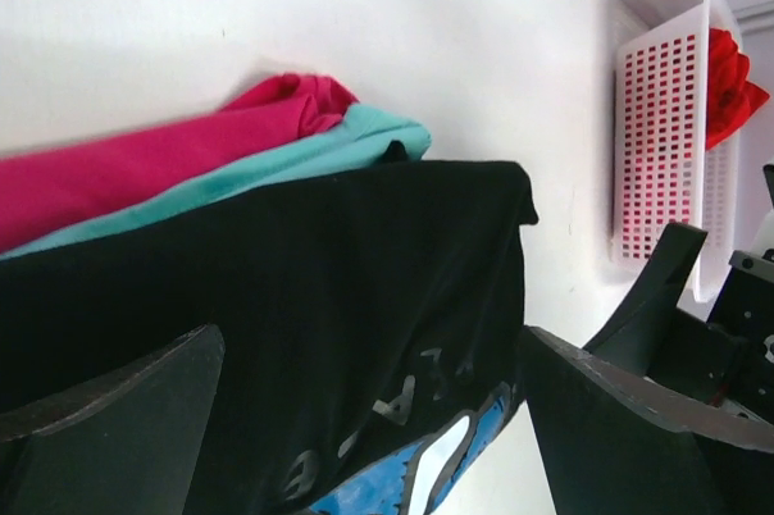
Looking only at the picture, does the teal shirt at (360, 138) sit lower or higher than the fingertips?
higher
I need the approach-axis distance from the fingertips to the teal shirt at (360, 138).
approx. 131 mm
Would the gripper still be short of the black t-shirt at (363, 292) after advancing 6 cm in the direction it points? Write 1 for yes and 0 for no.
0
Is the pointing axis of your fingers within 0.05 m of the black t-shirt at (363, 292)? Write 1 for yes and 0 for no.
1
